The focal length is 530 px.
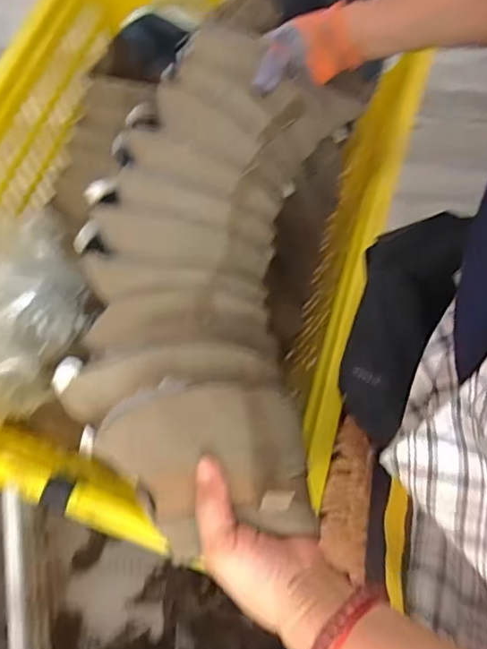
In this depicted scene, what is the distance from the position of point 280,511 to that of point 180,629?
1.691 feet

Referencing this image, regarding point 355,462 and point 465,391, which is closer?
point 465,391

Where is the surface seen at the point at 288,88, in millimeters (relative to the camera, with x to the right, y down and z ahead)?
(49, -257, 562)

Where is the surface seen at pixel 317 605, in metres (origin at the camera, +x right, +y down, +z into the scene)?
(0.044, 0.171, 0.341)

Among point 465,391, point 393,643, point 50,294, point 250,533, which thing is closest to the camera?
point 465,391

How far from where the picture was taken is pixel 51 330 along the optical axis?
657mm

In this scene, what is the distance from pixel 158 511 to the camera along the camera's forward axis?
1.220ft

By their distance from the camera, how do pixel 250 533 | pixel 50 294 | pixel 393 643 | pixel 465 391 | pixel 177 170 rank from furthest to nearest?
1. pixel 50 294
2. pixel 177 170
3. pixel 250 533
4. pixel 393 643
5. pixel 465 391

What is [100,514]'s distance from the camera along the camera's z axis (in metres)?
0.47

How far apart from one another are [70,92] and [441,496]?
0.75m

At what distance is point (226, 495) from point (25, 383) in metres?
0.32

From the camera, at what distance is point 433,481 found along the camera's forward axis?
326mm

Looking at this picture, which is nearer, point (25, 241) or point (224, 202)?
point (224, 202)

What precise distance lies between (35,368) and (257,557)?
0.35 metres

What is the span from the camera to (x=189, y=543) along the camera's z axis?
0.37 metres

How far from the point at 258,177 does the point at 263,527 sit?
325 millimetres

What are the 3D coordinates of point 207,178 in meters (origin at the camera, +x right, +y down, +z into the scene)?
(-0.035, -0.142, 0.503)

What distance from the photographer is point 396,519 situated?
41.3 centimetres

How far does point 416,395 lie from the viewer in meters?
0.36

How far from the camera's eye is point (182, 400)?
15.37 inches

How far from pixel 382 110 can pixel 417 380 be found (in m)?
0.58

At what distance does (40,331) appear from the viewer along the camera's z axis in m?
0.65

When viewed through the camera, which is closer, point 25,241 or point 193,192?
point 193,192
